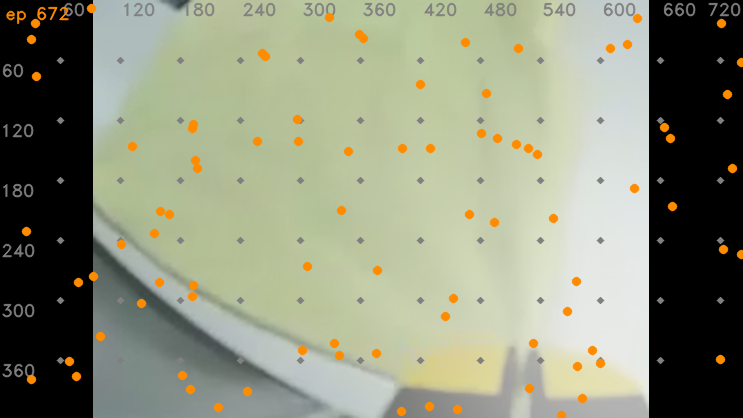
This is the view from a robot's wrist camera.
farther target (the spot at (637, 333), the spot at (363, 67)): The spot at (363, 67)
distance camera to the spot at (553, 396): 8 cm
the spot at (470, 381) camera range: 9 cm
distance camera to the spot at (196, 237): 21 cm
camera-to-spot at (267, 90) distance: 23 cm
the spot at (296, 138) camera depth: 20 cm
